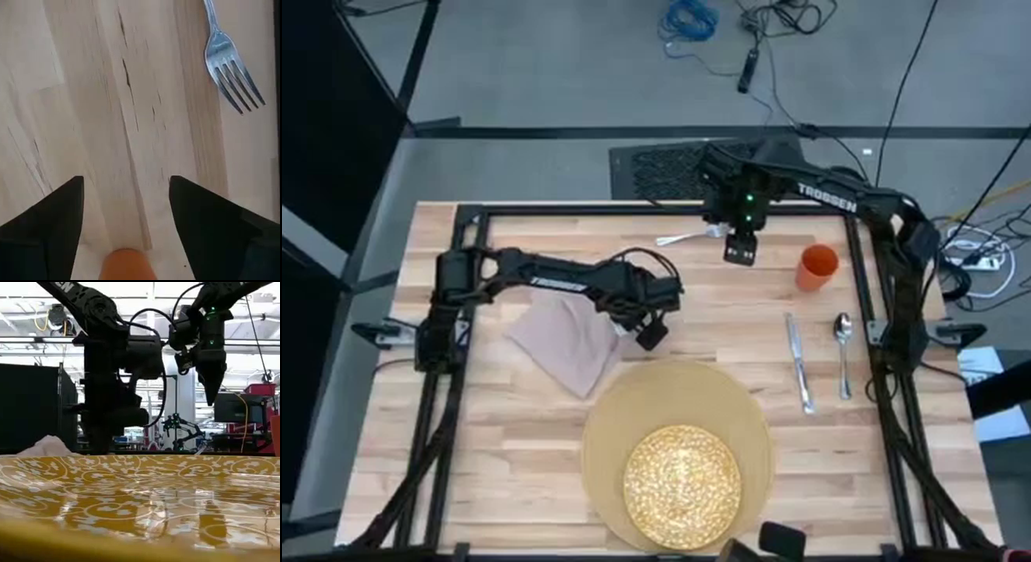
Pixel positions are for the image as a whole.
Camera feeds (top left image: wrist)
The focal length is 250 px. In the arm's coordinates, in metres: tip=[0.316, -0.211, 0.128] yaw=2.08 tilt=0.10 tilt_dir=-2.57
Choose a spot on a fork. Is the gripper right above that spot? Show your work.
Fork: pixel (226, 57)
Spot straight below the gripper: (115, 126)
Gap right in the image ≈ 0.095 m
Gap up in the image ≈ 0.061 m
Image right, in the arm's axes = (cos(yaw), sin(yaw)) = (cos(2.08), sin(2.08)) = (-0.487, 0.873)
Image up, in the arm's axes = (-sin(yaw), cos(yaw)) = (-0.873, -0.487)
Move = gap right * image right + gap up * image up = 0.095 * (-0.487, 0.873) + 0.061 * (-0.873, -0.487) = (-0.100, 0.053) m
Goal = tip + move = (0.316, -0.211) + (-0.100, 0.053) = (0.216, -0.158) m
Length of the move = sqrt((-0.100)^2 + 0.053^2) = 0.113 m
Lined up (within 0.02 m)? 0.113 >= 0.02, so no
